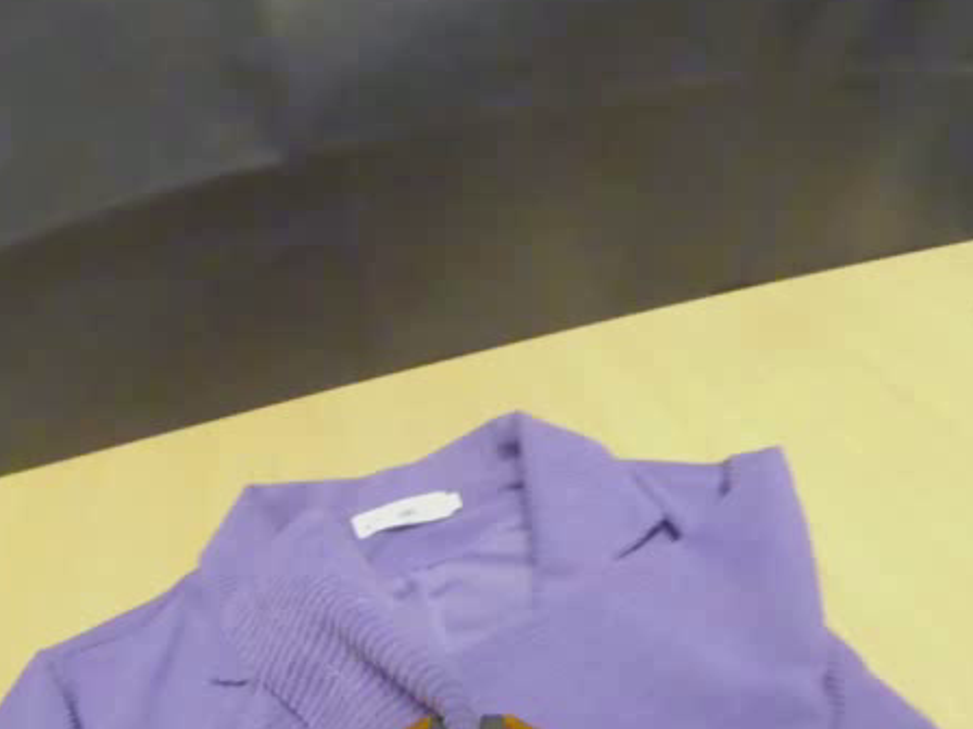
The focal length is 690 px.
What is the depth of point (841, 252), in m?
0.55
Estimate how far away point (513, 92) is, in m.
0.41
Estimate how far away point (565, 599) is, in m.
0.28
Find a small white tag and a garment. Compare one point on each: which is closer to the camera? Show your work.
Small white tag: pixel (405, 510), depth ≈ 35.3 cm
Garment: pixel (637, 641), depth ≈ 25.2 cm
Compare the depths: 25.2 < 35.3
Closer to the camera: garment
